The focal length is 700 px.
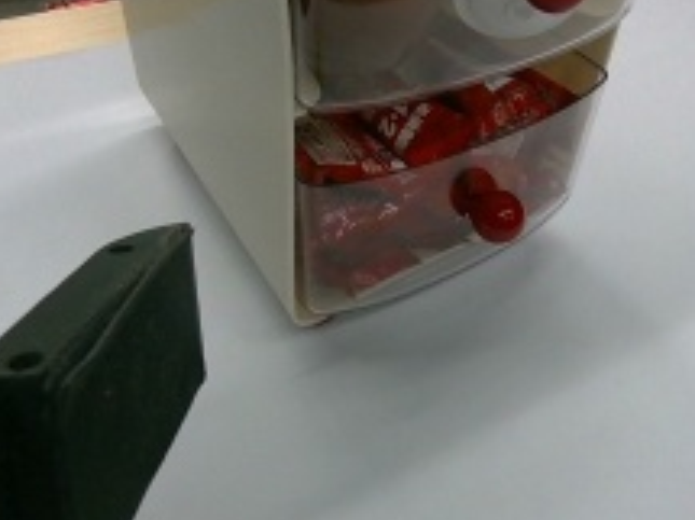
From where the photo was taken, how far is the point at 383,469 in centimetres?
22.5

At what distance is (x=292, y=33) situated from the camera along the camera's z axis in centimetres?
16.1

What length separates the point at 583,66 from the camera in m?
0.225

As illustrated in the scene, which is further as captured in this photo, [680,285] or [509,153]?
[680,285]

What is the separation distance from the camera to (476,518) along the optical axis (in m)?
0.214

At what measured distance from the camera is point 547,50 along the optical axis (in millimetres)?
189

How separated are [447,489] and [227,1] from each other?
0.513ft

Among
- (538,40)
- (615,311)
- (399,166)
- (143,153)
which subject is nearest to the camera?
(538,40)

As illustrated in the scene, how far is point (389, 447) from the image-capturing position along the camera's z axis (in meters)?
0.230

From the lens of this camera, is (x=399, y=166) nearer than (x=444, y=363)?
Yes

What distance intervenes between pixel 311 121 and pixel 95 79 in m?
0.224

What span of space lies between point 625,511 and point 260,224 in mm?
146

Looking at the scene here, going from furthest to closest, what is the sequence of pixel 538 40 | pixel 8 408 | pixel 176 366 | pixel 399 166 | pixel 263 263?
1. pixel 263 263
2. pixel 399 166
3. pixel 538 40
4. pixel 176 366
5. pixel 8 408

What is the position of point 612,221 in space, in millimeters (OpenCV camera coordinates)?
(118, -17, 302)

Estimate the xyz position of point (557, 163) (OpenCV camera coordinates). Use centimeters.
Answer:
(7.5, -3.4, 24.2)

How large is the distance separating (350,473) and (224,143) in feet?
0.371

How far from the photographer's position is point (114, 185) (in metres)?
0.313

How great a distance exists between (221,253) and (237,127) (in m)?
0.081

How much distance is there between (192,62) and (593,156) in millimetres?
198

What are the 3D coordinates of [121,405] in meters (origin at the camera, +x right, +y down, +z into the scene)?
(-0.024, 0.016, 0.079)

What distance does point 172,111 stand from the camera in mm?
283

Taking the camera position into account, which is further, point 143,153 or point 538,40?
point 143,153

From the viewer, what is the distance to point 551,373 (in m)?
0.248
